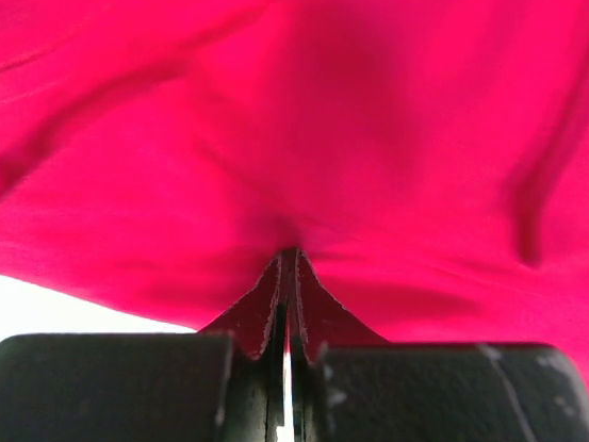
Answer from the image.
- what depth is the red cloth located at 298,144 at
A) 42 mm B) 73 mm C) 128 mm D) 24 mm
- C
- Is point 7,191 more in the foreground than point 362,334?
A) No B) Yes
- A
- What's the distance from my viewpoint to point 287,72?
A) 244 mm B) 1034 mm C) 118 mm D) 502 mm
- C
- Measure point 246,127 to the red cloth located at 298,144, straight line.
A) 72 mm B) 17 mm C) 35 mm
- B
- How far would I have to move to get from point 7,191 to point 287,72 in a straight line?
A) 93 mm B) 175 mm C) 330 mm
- A
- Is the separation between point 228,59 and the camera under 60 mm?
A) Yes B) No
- B
